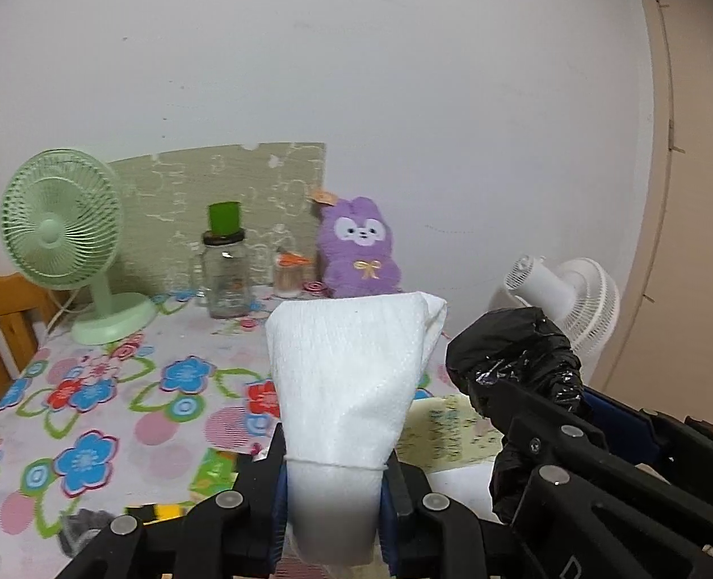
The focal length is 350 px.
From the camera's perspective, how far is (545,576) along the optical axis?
0.135ft

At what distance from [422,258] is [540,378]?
2.232 ft

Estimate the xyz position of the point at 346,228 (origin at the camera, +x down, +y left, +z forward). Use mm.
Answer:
(-110, 17, 625)

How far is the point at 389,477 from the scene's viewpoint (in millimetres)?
84

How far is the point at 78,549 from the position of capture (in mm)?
141

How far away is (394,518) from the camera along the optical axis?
0.068m

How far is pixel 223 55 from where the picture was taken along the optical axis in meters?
0.512

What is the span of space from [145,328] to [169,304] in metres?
0.097

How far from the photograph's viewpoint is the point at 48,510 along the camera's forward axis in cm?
18.4

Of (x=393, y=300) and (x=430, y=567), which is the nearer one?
(x=430, y=567)

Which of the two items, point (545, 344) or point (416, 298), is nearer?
point (416, 298)

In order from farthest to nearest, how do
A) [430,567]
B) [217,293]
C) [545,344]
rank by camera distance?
[217,293] → [545,344] → [430,567]

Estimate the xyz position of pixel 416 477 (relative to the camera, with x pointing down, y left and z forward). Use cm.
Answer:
(5.1, -1.8, 8.5)

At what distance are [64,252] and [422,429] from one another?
0.501 metres

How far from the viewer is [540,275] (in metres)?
0.678

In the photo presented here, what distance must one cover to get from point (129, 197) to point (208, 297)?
27.9 cm

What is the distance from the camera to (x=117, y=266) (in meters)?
0.600

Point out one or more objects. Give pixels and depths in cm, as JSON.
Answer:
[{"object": "green lid", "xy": [225, 219], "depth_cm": 51.4}, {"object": "black bag", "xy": [518, 356], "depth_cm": 13.1}, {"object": "folded white towel", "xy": [351, 385], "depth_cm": 9.2}, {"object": "flowered tablecloth", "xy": [109, 402], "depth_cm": 34.4}, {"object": "green desk fan", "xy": [64, 231], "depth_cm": 34.8}]
